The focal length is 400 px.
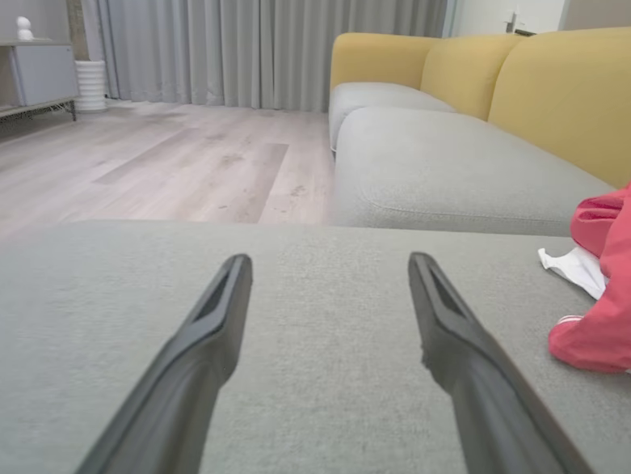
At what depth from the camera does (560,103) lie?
1093 mm

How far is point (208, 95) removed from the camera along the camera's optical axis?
354.2 cm

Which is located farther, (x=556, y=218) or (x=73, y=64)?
(x=73, y=64)

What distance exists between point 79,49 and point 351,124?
2.538 metres

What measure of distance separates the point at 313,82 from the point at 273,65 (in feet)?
1.215

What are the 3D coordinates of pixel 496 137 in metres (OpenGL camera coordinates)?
(0.507, 0.277, -1.084)

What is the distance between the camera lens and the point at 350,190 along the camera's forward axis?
748mm

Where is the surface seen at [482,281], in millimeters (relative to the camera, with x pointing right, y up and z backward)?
(145, -38, -338)

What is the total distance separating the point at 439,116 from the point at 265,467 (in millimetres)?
1342

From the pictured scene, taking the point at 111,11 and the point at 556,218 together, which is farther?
the point at 111,11

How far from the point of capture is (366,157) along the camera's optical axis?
2.855 feet

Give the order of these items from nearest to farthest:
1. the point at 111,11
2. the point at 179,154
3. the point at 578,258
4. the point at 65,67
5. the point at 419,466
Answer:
the point at 419,466 < the point at 578,258 < the point at 179,154 < the point at 65,67 < the point at 111,11

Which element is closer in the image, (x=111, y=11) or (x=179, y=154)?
(x=179, y=154)

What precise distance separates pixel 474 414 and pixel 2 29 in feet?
10.682

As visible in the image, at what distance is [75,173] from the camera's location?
1.705 meters

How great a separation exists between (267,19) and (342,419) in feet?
11.998

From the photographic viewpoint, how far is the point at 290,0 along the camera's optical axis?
10.594 feet

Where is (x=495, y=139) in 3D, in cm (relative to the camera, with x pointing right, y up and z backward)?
(48.9, 26.4, -105.2)

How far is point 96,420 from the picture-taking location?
0.688 feet

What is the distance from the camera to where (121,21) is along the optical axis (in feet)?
10.893

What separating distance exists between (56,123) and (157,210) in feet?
5.806

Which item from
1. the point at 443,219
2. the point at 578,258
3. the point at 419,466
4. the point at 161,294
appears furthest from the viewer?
the point at 443,219

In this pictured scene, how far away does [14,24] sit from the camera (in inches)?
96.64
